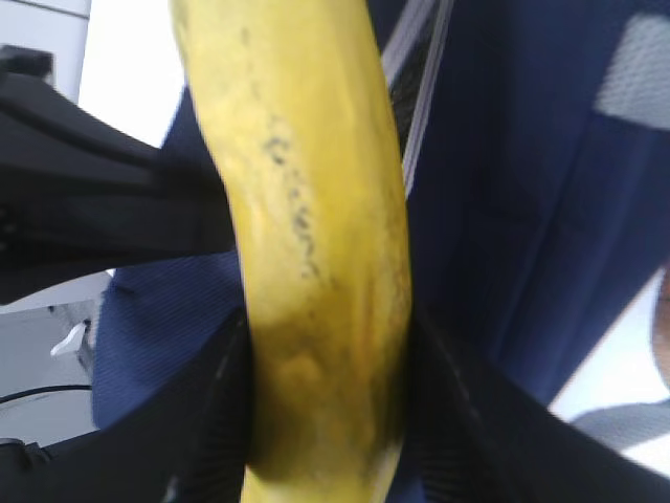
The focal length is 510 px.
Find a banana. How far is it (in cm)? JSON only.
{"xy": [287, 81], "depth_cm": 8.5}
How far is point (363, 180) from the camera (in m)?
0.091
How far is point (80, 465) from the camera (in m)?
0.063
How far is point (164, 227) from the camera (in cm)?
14.9
